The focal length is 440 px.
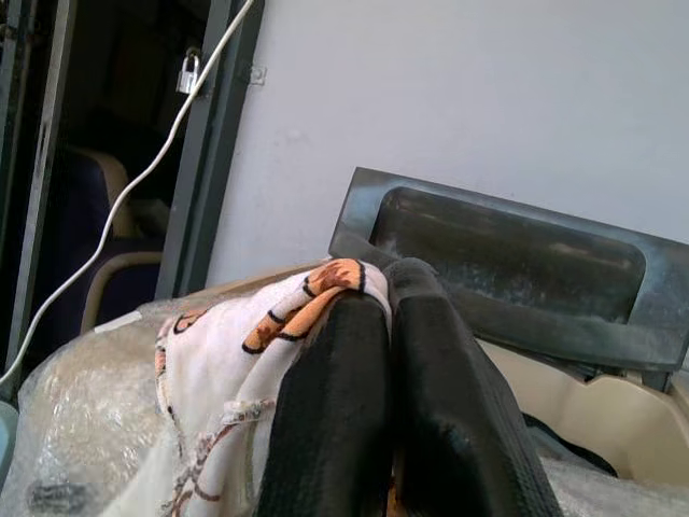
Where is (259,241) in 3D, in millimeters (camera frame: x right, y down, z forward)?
(-171, -21, 877)

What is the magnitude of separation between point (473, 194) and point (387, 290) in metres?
0.529

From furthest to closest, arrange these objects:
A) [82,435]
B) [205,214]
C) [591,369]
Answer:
1. [205,214]
2. [591,369]
3. [82,435]

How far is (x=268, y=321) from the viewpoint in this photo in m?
0.080

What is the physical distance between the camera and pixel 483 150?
0.688 metres

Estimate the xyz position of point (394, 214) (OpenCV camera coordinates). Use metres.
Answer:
(0.067, -0.051, 0.601)

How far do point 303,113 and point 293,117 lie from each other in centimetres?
2.1

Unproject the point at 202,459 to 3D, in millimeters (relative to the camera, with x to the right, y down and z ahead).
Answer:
(-26, 38, 81)

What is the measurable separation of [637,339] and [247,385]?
21.03 inches

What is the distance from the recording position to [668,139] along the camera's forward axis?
588 millimetres

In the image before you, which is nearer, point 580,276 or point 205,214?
point 580,276

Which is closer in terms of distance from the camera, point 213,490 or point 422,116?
point 213,490

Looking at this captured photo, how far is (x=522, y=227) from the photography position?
0.541 meters

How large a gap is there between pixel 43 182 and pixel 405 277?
57.86 inches

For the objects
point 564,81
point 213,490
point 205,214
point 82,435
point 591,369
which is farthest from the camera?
point 205,214

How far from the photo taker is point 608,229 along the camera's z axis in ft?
1.652

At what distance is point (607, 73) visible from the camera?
612 mm

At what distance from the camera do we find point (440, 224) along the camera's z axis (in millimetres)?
582

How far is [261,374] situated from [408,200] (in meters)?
0.540

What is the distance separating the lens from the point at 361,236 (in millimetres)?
621

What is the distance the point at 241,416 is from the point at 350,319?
0.084ft

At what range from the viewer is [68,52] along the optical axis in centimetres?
117.3
